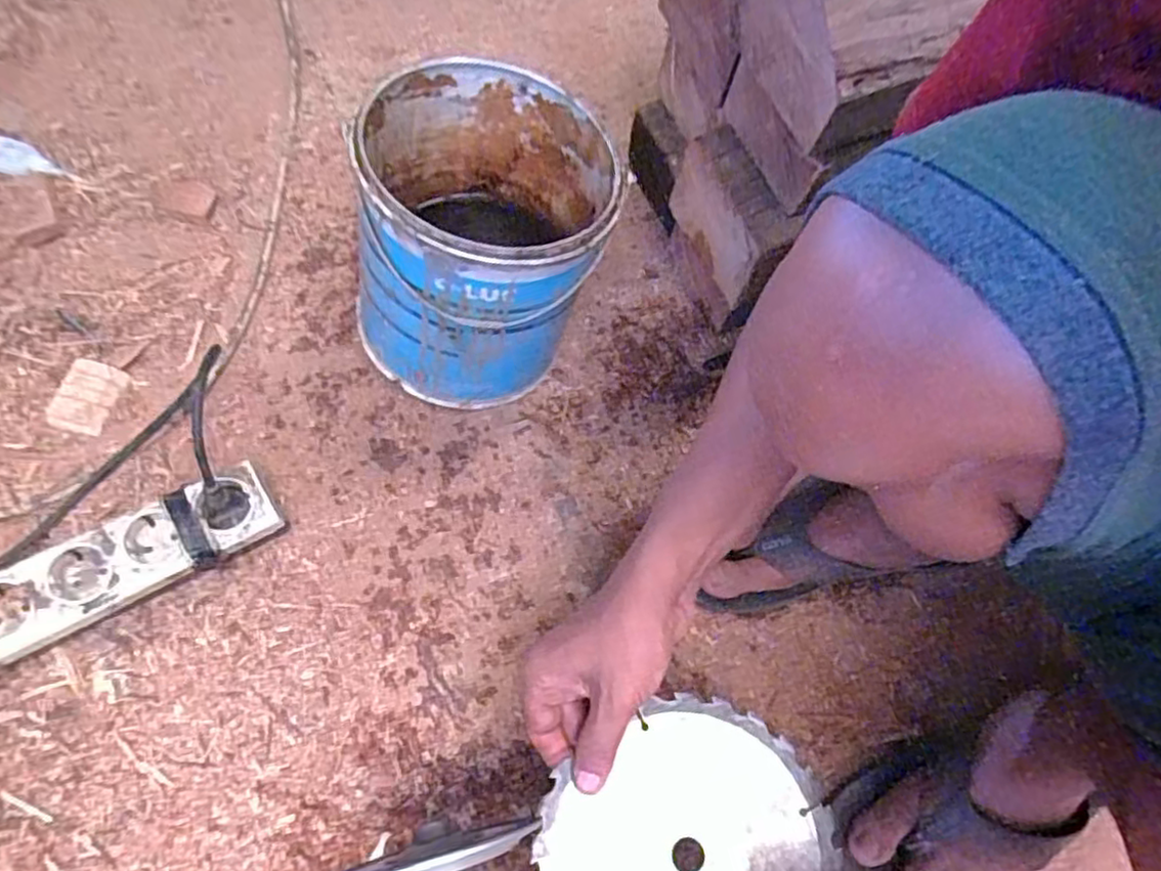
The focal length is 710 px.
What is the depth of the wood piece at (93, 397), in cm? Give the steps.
Opposite edges: (107, 364), (66, 433)
Actual size ~ 6.9 cm
Size in the image = sqrt((107 - 66)**2 + (433 - 364)**2) = 80 px
Distance from the camera = focal length * actual size / size in the image = 710 * 6.9 / 80 = 61.2 cm
